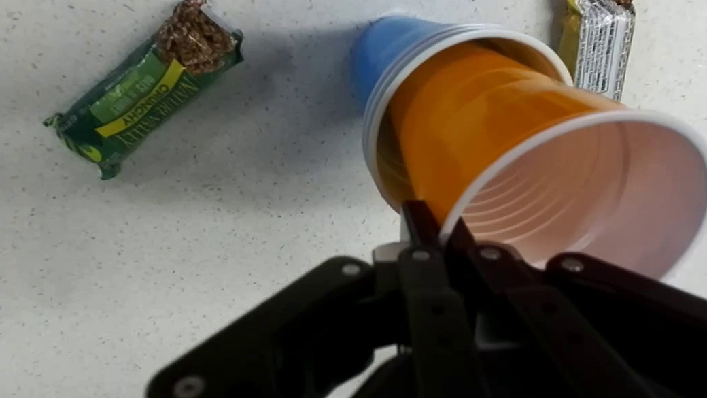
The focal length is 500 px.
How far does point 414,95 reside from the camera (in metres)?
0.205

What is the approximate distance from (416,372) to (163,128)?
0.281 m

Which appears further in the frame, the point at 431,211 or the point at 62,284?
the point at 62,284

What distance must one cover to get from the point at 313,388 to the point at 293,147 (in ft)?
0.807

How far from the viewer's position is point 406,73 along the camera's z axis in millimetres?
196

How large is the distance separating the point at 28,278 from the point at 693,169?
40.3 cm

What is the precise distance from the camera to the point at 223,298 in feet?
1.312

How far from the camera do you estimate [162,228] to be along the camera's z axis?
35.6 cm

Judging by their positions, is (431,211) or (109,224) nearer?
(431,211)

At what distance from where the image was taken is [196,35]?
0.907ft

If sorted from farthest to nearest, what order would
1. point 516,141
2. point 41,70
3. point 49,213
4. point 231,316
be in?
point 231,316
point 49,213
point 41,70
point 516,141

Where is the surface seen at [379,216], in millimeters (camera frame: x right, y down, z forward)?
(20, 14, 386)

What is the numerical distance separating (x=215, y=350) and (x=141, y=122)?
9.15 inches

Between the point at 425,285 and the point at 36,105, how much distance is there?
290mm

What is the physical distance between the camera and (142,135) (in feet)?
0.984

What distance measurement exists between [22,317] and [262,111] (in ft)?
0.814

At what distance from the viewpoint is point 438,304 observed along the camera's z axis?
103 mm

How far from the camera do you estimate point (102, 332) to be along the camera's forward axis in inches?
15.59

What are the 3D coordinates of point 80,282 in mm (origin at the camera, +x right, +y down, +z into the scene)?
(-204, 62, 368)

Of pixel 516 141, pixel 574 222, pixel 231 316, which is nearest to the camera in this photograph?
pixel 516 141

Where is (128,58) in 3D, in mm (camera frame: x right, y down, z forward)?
(-134, -84, 291)

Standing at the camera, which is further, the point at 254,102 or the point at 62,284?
the point at 62,284

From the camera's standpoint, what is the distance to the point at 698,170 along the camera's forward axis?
0.164 m
